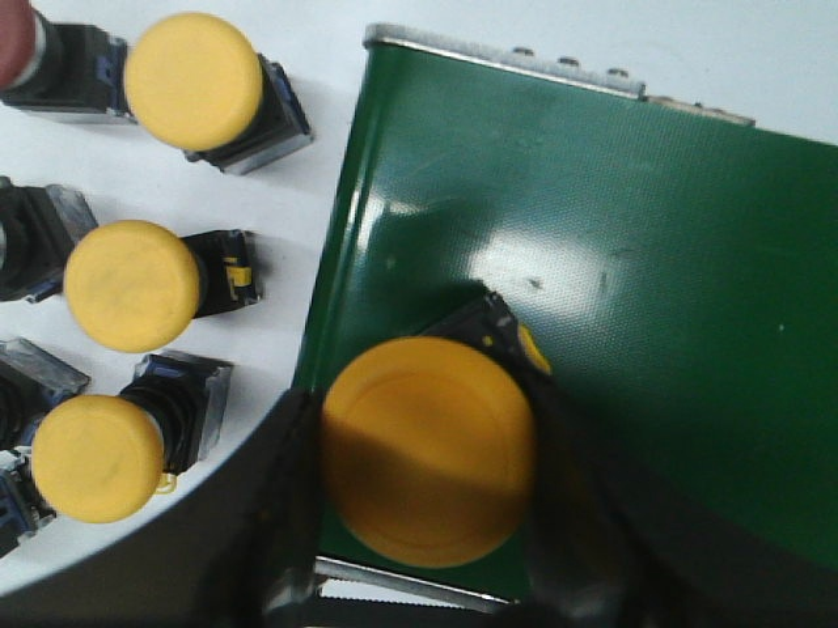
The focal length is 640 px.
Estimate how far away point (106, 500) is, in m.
0.189
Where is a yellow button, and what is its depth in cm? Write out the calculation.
Pixel: (427, 452)
Edges: (429, 336), (429, 568)
Apparent size = 568 − 336 = 232 px
True size ≈ 3.8 cm
Distance = focal length × true size ÷ apparent size = 640 × 3.8 ÷ 232 = 10.5 cm
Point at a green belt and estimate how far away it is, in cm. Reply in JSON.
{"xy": [655, 262], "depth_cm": 17.9}
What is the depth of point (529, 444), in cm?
10.8
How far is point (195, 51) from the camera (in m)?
0.180
